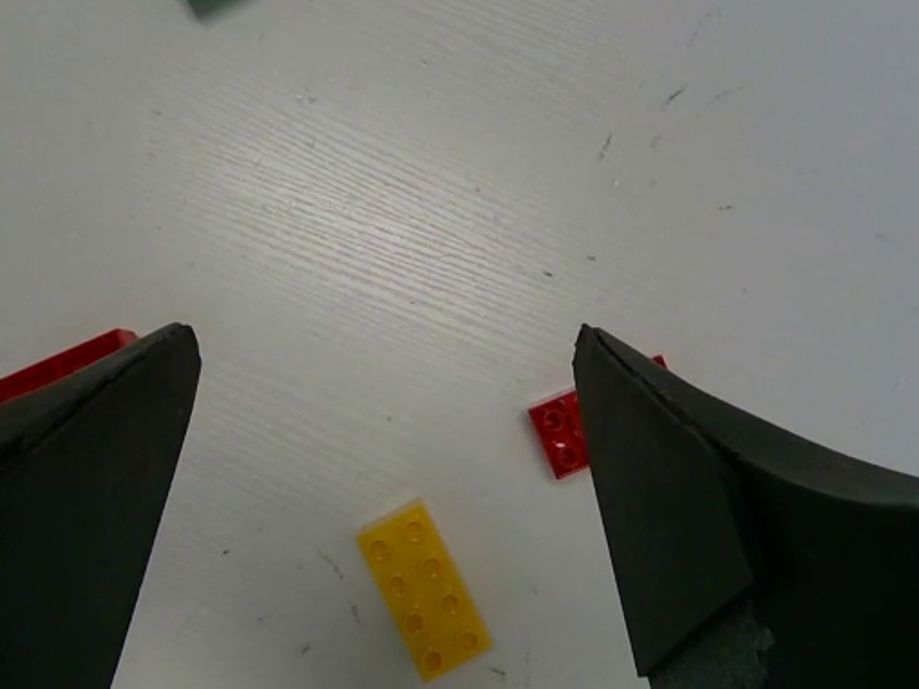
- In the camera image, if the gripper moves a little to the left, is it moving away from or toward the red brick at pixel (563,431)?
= away from
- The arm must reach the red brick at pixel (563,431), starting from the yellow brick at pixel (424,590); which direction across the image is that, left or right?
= right
